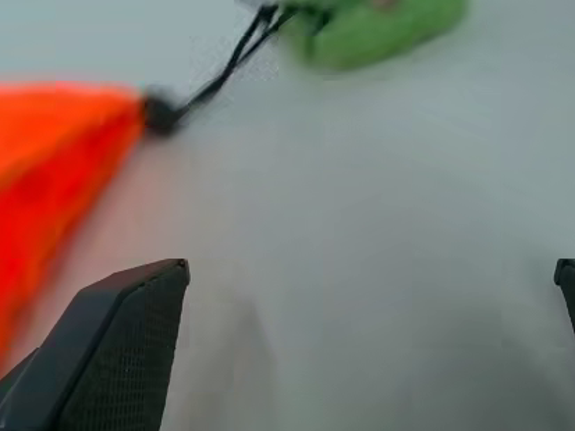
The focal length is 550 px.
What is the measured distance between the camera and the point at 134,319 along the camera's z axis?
0.08 meters

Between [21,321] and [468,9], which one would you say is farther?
[468,9]

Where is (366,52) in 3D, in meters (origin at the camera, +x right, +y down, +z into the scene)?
(0.028, -0.057, 0.191)

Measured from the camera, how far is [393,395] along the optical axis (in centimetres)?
10.2

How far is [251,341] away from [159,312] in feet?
0.11

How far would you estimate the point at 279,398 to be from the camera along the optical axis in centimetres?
10.9

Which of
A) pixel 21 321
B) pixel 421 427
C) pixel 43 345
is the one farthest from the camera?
pixel 21 321

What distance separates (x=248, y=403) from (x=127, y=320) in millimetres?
43

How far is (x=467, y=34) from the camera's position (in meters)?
0.18

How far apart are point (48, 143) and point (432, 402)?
119mm

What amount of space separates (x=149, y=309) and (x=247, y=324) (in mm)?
40

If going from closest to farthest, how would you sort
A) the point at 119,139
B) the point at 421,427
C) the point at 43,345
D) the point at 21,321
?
1. the point at 43,345
2. the point at 421,427
3. the point at 21,321
4. the point at 119,139

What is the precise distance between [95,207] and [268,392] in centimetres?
8.7

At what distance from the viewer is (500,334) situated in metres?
0.10

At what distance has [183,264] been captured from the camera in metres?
0.11

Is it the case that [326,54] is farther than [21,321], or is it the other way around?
[326,54]

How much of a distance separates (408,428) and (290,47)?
0.15 meters

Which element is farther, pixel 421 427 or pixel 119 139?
pixel 119 139

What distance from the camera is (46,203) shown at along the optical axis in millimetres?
153

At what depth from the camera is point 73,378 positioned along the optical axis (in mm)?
62

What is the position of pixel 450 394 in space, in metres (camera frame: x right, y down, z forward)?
(0.030, 0.033, 0.097)

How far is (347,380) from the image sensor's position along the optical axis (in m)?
0.11

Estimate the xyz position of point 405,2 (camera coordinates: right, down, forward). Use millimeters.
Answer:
(42, -76, 196)
